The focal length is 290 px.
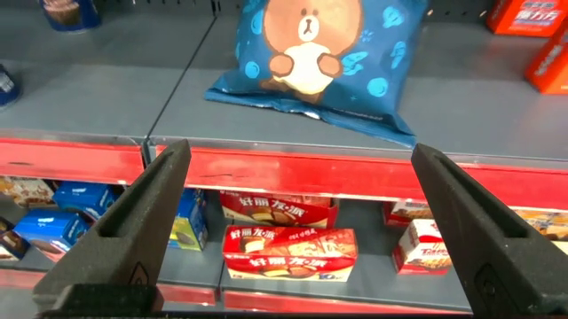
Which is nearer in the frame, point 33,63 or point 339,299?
point 33,63

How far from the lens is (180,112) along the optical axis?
0.300m

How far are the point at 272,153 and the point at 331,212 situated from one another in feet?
1.180

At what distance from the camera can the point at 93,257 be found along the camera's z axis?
6.8cm

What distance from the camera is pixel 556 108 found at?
31.7 centimetres

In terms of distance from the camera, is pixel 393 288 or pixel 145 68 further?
pixel 393 288

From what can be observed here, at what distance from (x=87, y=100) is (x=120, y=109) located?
1.82 inches

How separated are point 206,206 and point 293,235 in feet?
0.796

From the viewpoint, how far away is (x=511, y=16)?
420mm

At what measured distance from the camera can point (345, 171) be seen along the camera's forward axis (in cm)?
27.2

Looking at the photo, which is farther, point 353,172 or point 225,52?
point 225,52

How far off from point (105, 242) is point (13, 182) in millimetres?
757

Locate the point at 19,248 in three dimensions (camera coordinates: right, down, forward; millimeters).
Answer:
(-546, 184, 596)

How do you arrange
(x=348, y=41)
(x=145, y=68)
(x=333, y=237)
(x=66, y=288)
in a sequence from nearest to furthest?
1. (x=66, y=288)
2. (x=348, y=41)
3. (x=145, y=68)
4. (x=333, y=237)

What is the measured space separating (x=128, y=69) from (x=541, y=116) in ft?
1.569

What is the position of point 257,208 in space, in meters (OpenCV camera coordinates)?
(-0.055, 0.105, 0.626)

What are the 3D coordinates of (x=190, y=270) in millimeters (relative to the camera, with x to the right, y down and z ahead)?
(-193, 231, 600)

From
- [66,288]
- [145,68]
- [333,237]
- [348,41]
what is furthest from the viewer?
[333,237]

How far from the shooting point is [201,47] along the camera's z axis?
395mm

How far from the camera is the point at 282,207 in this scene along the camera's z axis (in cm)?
60.3

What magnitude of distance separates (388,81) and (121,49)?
354 mm

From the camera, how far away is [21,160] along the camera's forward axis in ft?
0.937

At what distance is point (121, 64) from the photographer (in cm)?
36.8
